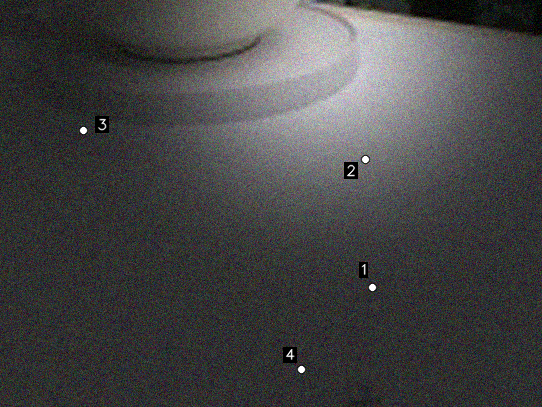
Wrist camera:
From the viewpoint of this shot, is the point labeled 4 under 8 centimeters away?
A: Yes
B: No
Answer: B
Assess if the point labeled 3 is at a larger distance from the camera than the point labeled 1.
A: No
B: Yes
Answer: B
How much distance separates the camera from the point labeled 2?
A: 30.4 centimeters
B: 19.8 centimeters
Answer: A
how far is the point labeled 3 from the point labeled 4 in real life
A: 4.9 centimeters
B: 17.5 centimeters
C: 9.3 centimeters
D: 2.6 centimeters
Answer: B
